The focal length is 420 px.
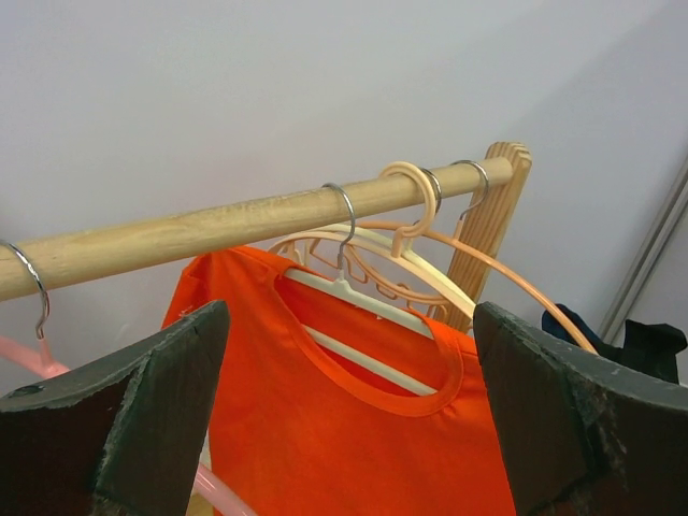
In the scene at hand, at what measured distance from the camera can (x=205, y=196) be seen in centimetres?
54.6

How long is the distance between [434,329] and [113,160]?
420mm

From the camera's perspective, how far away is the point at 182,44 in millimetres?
448

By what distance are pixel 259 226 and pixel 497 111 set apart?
461mm

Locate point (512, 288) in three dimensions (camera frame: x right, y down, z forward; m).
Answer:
(0.308, 0.057, 0.792)

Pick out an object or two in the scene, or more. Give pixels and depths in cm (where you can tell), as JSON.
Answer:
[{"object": "white hanger", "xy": [366, 302]}, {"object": "collar", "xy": [430, 403], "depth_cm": 32.1}]

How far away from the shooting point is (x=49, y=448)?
6.2 cm

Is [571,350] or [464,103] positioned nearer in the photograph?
[571,350]

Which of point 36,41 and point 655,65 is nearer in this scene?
point 36,41

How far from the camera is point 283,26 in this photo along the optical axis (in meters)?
0.467

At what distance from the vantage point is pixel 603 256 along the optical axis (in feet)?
2.678

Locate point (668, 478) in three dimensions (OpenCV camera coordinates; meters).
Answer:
(0.046, 0.032, 0.060)

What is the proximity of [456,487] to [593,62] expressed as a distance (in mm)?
595

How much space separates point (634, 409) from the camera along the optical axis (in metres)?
0.064

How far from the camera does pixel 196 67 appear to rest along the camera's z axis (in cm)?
46.3

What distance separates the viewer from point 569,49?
575mm

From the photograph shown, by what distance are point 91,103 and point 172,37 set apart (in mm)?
114

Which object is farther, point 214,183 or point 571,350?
point 214,183
